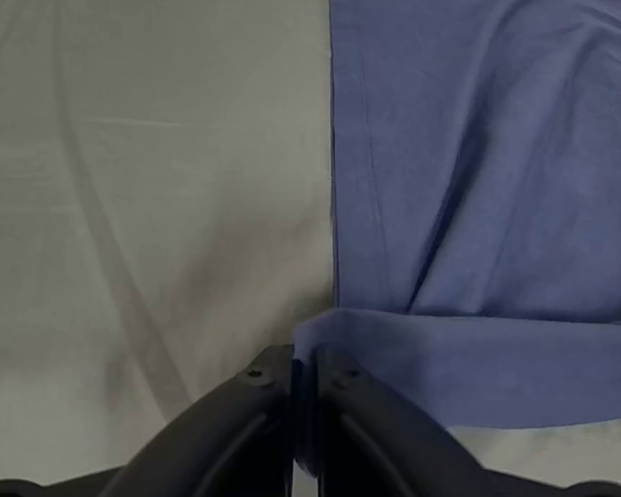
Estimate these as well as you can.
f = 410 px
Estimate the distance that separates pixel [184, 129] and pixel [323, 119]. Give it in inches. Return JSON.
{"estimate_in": 3.0}

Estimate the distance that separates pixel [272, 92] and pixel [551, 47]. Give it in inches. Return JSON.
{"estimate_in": 9.3}

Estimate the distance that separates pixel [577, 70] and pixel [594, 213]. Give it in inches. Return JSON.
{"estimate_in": 5.5}

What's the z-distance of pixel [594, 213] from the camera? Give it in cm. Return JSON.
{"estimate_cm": 21.2}

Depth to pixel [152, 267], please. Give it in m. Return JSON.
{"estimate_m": 0.171}

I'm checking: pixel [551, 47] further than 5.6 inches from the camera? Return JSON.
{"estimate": true}

